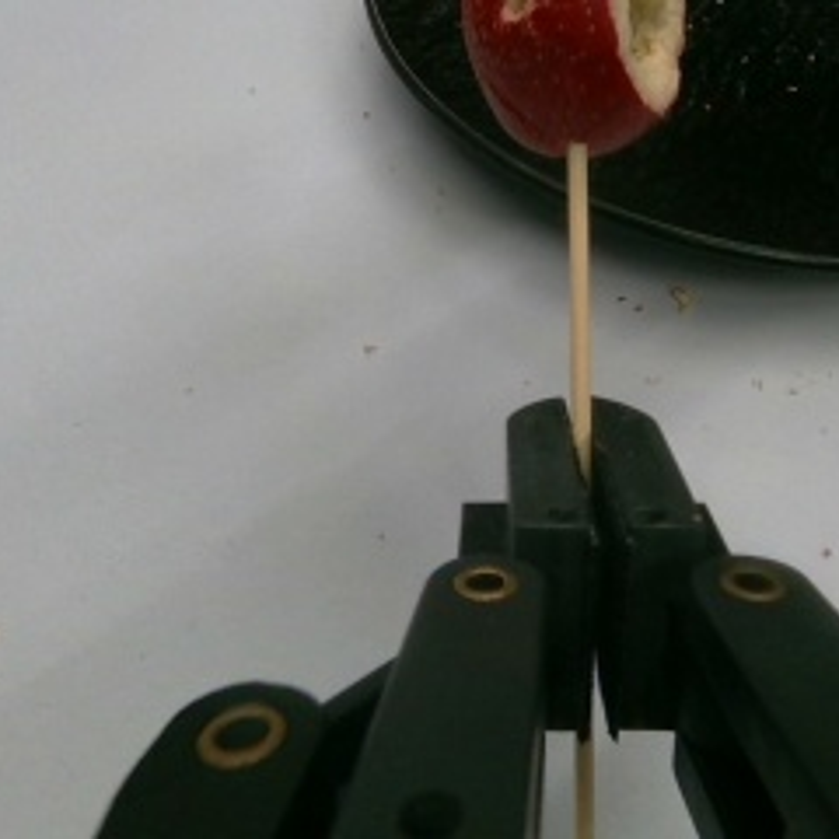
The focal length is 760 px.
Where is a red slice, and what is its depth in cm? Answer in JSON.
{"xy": [575, 61], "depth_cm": 8.7}
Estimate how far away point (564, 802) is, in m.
0.119
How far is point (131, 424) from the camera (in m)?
0.149
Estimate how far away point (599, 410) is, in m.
0.100
